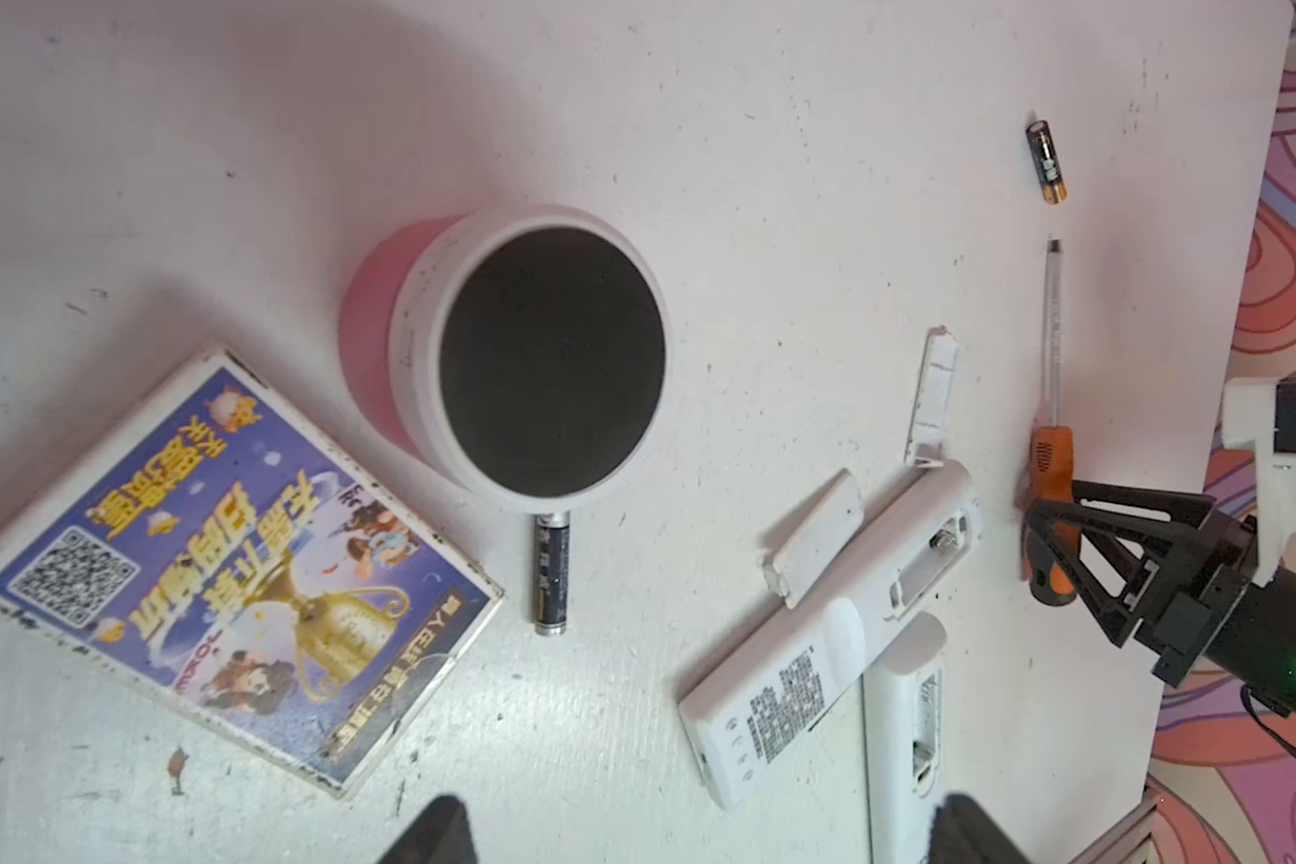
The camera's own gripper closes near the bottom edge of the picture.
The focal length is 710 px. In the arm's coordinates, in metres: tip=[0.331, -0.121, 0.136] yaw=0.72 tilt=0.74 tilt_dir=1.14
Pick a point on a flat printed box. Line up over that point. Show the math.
Flat printed box: at (233, 573)
Where the gripper would land: (413, 594)
Gap right in the picture ≈ -0.036 m
Gap up in the picture ≈ 0.014 m
Picture right, in the arm's axes = (cos(yaw), sin(yaw)) = (cos(0.72), sin(0.72)) = (0.752, 0.659)
Picture up, in the arm's axes = (-sin(yaw), cos(yaw)) = (-0.659, 0.752)
Move = gap right × picture right + gap up × picture up = -0.036 × (0.752, 0.659) + 0.014 × (-0.659, 0.752) = (-0.036, -0.013) m
Target = tip + move = (0.331, -0.121) + (-0.036, -0.013) = (0.295, -0.134) m
Distance to move = √((-0.036)² + (-0.013)²) = 0.038 m
Lined up before moving (within 0.02 m)? 0.038 ≥ 0.02, so no
